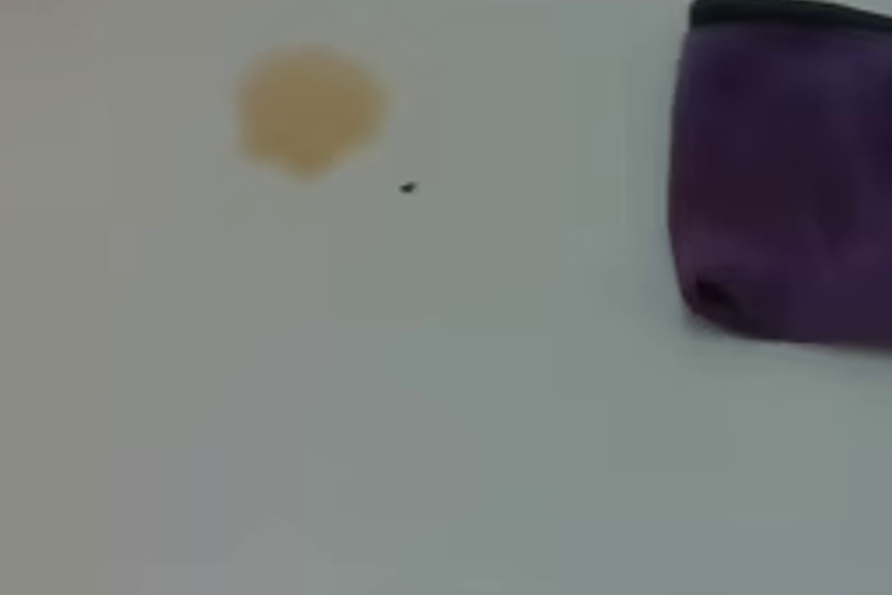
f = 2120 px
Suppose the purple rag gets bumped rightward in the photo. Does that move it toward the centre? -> No.
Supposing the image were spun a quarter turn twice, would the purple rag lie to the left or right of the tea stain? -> Left.
